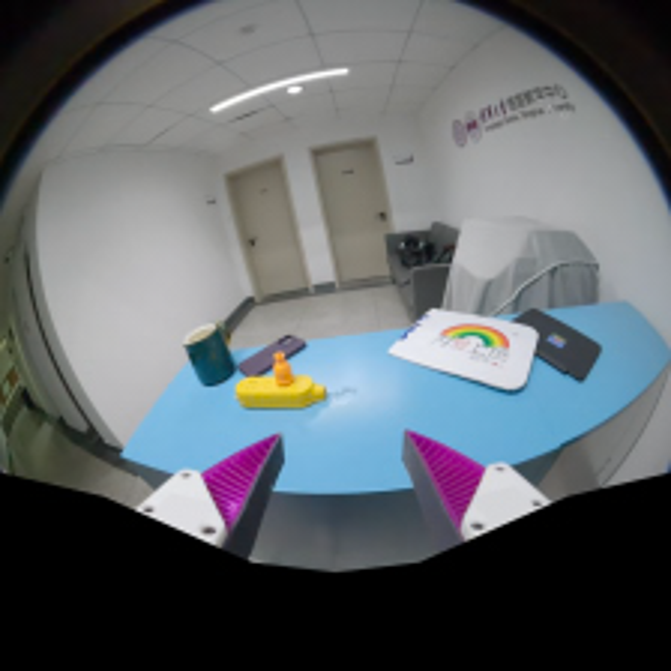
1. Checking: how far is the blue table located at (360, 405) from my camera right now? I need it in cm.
41.9 cm, roughly.
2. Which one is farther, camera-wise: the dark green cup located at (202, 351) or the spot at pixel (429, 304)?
It would be the spot at pixel (429, 304).
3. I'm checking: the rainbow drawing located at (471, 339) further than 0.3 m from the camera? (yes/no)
yes
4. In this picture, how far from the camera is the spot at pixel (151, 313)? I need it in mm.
Roughly 1902 mm.
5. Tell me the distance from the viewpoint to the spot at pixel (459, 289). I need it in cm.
The spot at pixel (459, 289) sits about 100.6 cm away.
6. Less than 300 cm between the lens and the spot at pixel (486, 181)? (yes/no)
yes
